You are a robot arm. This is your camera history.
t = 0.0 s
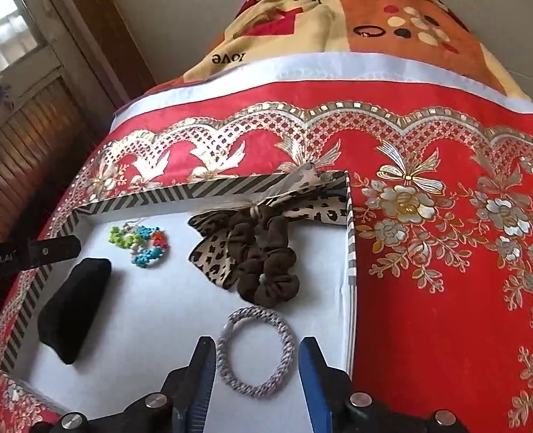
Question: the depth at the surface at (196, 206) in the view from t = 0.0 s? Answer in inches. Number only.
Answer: 11.0

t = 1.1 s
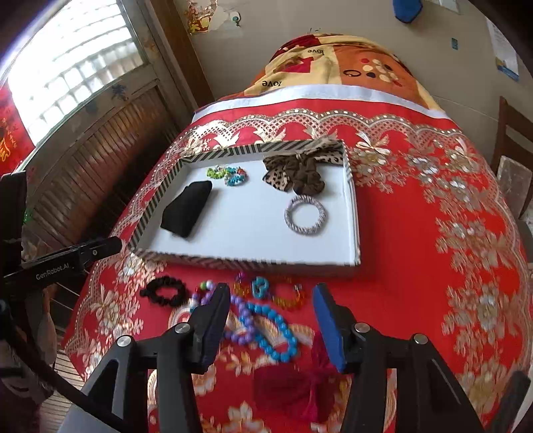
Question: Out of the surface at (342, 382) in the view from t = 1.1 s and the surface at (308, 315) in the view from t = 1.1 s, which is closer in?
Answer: surface at (342, 382) in the view from t = 1.1 s

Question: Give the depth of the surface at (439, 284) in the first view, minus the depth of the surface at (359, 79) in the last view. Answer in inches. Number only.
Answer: -7.2

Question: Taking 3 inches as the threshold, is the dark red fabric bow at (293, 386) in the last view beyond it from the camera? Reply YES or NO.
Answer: YES.

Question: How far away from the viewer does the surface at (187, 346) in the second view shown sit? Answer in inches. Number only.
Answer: 2.7

